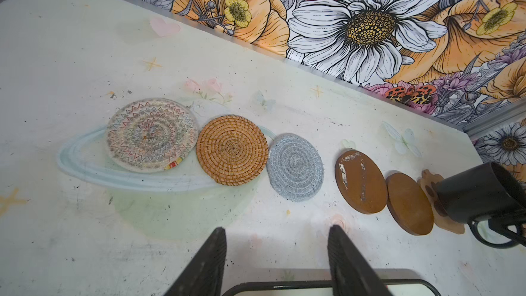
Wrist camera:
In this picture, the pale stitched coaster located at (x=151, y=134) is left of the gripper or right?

left

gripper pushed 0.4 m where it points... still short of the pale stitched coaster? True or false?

False

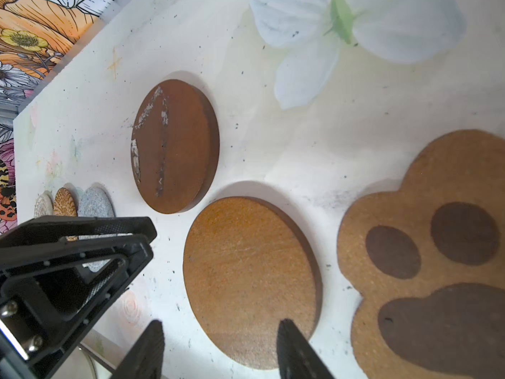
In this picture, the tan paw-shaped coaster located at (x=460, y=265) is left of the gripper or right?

right

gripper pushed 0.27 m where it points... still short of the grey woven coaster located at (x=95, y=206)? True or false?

False

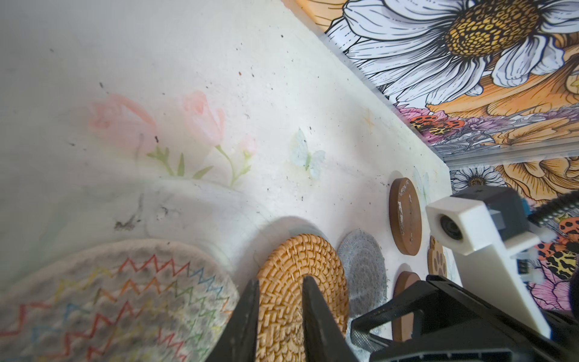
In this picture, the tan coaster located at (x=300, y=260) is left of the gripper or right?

right

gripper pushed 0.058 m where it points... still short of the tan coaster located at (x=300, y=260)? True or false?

False

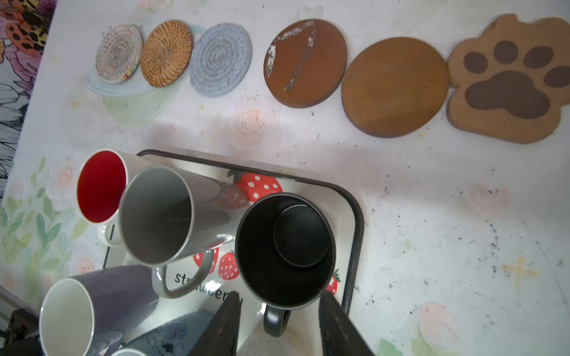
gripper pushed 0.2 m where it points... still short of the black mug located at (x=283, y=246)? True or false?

False

